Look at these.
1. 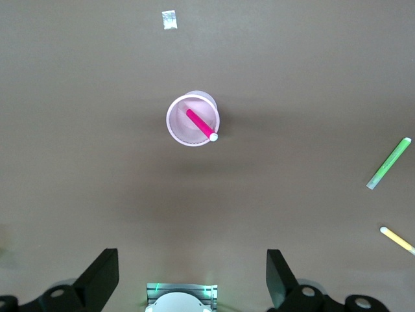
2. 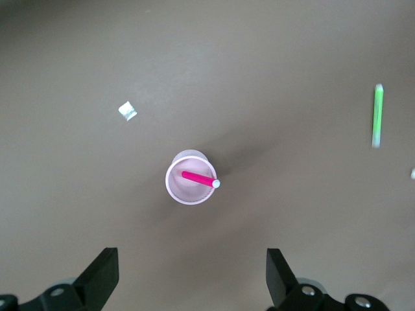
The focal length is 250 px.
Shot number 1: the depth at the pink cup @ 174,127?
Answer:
The depth is 476 millimeters.
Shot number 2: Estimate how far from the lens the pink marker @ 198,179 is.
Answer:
Depth: 458 millimeters.
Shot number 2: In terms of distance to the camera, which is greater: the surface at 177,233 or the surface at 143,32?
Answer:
It would be the surface at 177,233.
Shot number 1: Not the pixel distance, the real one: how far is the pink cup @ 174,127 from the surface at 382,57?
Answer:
The distance is about 414 millimeters.
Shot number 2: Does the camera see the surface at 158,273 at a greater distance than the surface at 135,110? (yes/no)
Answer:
yes
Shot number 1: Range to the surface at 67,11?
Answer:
It's roughly 447 millimeters from the lens.
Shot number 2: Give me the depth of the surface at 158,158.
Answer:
Close to 527 millimeters.
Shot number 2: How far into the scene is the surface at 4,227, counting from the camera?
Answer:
Around 525 millimeters.
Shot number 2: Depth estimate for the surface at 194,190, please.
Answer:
Around 518 millimeters.
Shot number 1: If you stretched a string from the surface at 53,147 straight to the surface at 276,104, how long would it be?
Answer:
I get 490 millimeters.
